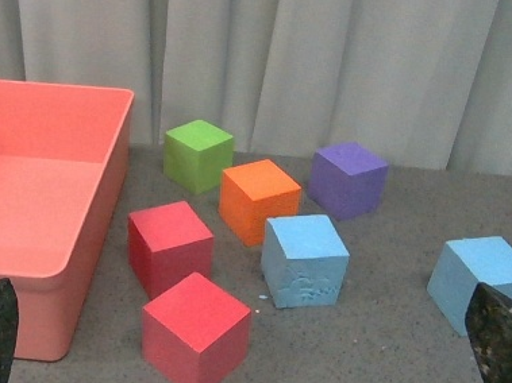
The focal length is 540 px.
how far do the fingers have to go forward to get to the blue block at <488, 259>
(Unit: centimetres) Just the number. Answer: 30.3
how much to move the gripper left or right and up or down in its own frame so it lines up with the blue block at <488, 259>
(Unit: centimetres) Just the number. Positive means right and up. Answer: [+25.5, -21.2]
